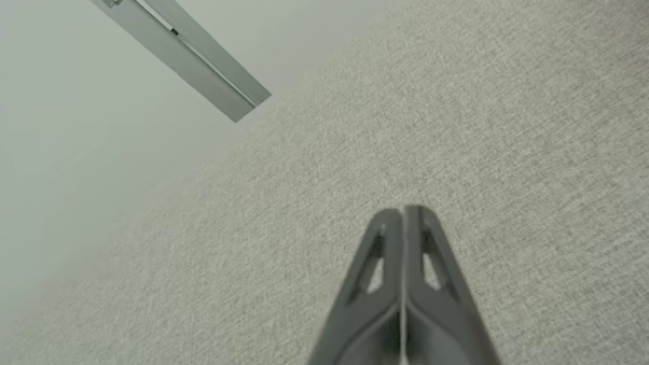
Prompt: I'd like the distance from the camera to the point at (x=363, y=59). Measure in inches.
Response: 14.2 in.

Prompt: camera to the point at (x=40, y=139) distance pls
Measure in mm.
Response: 827 mm.

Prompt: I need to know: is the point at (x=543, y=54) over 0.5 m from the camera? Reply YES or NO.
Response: NO.

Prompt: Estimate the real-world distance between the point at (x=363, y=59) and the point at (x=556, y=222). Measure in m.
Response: 0.214 m.

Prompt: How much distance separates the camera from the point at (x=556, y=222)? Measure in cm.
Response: 17.9 cm.

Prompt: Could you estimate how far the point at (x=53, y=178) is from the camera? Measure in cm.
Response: 86.7 cm.

